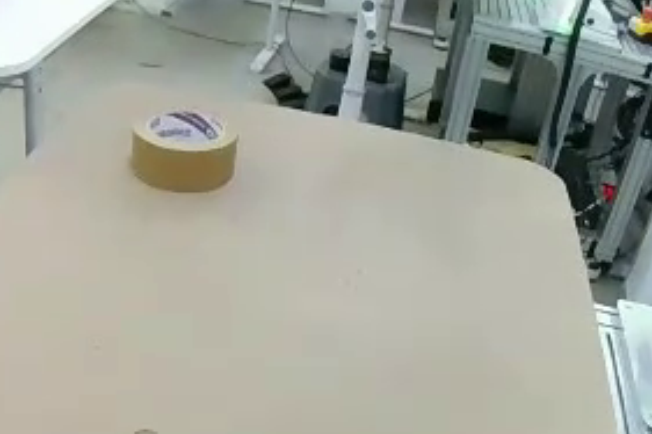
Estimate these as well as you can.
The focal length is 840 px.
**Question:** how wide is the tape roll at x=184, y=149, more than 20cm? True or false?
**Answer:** false

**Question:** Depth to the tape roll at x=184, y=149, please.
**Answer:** The tape roll at x=184, y=149 sits about 822mm away.

